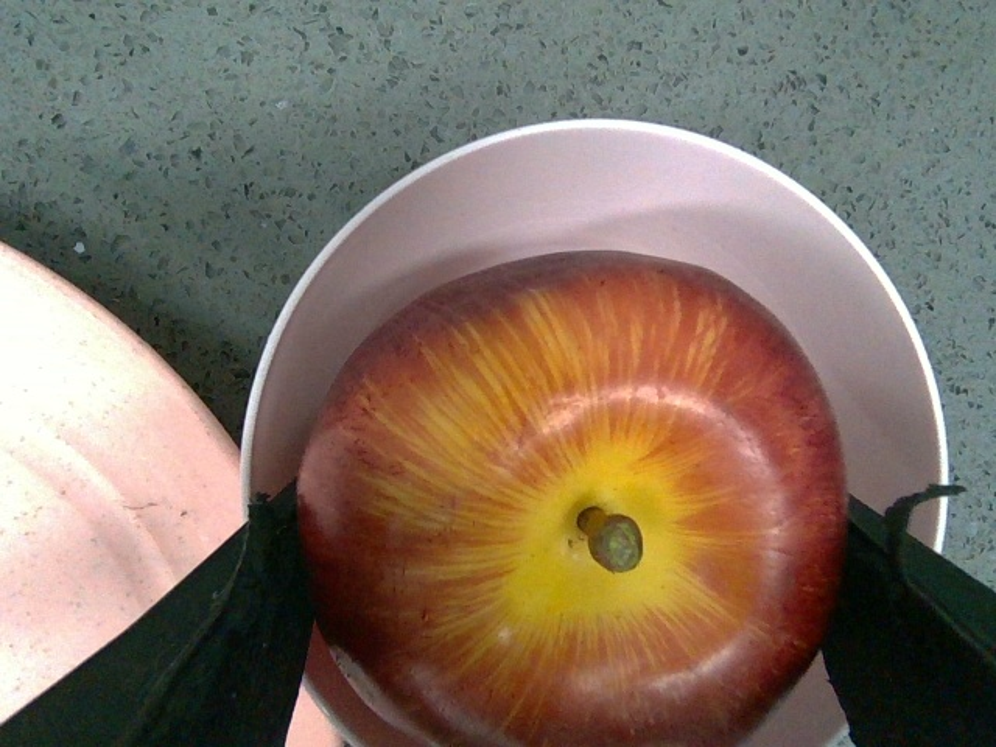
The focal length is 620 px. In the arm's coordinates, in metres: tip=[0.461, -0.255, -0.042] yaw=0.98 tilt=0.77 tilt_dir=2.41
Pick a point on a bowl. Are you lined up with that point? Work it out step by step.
Bowl: at (623, 187)
Going straight down, the gripper lands at: (559, 495)
Gap right in the image ≈ 0.011 m
Gap up in the image ≈ 0.056 m
Image right, in the arm's axes = (cos(yaw), sin(yaw)) = (cos(0.98), sin(0.98)) = (0.557, 0.830)
Image up, in the arm's axes = (-sin(yaw), cos(yaw)) = (-0.830, 0.557)
Move = gap right × image right + gap up × image up = 0.011 × (0.557, 0.830) + 0.056 × (-0.830, 0.557) = (-0.040, 0.040) m
Target = tip + move = (0.461, -0.255) + (-0.040, 0.040) = (0.421, -0.215) m
Length of the move = √((-0.040)² + 0.040²) = 0.057 m
Lined up (within 0.02 m)? 0.057 ≥ 0.02, so no
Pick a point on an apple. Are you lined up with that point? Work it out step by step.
Apple: at (575, 497)
Going straight down, the gripper lands at: (559, 495)
Gap right in the image ≈ -0.006 m (as if seen from straight overhead; perspective puts the point's pixel right of the landing spot)
Gap up in the image ≈ -0.002 m
Image right, in the arm's axes = (cos(yaw), sin(yaw)) = (cos(0.98), sin(0.98)) = (0.557, 0.830)
Image up, in the arm's axes = (-sin(yaw), cos(yaw)) = (-0.830, 0.557)
Move = gap right × image right + gap up × image up = -0.006 × (0.557, 0.830) + (-0.002) × (-0.830, 0.557) = (-0.002, -0.006) m
Target = tip + move = (0.461, -0.255) + (-0.002, -0.006) = (0.459, -0.261) m
Length of the move = √((-0.002)² + (-0.006)²) = 0.006 m
Lined up (within 0.02 m)? 0.006 < 0.02, so yes
